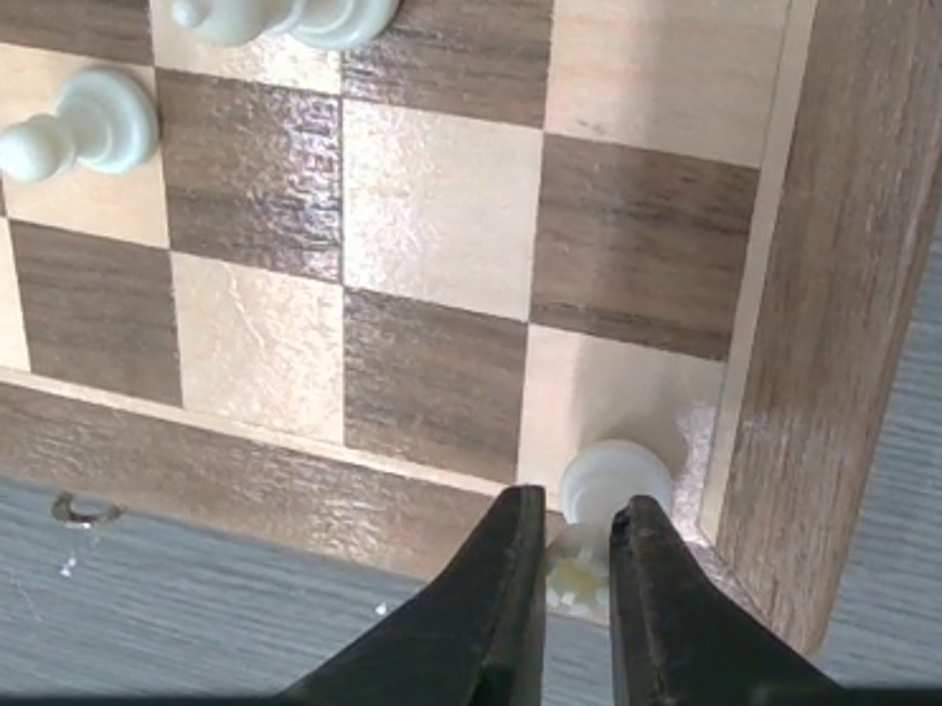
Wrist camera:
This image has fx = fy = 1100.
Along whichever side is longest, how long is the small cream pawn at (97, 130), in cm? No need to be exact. 2 cm
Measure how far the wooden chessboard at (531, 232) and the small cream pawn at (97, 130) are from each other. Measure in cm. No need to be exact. 7 cm
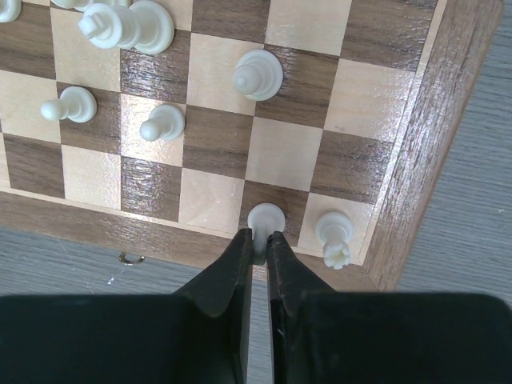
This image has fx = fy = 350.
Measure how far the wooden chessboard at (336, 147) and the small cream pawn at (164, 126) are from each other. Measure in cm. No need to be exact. 7 cm
